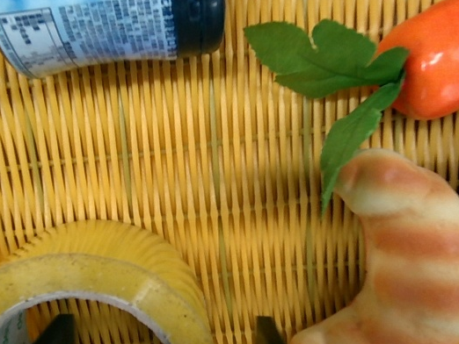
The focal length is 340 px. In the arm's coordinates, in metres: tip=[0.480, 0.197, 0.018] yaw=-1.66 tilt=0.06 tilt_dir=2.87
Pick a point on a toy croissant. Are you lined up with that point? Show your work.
Toy croissant: at (408, 271)
Where the gripper would land: (167, 327)
Error right in the image ≈ 0.102 m
Error up in the image ≈ 0.033 m
Image right, in the arm's axes = (cos(yaw), sin(yaw)) = (cos(-1.66), sin(-1.66)) = (-0.089, -0.996)
Image up, in the arm's axes = (-sin(yaw), cos(yaw)) = (0.996, -0.089)
Move = error right * image right + error up * image up = 0.102 * (-0.089, -0.996) + 0.033 * (0.996, -0.089) = (0.024, -0.105) m
New position = tip + move = (0.480, 0.197) + (0.024, -0.105) = (0.504, 0.092) m
Length of the move = sqrt(0.024^2 + (-0.105)^2) = 0.108 m
Lined up (within 0.02 m)? 0.108 >= 0.02, so no
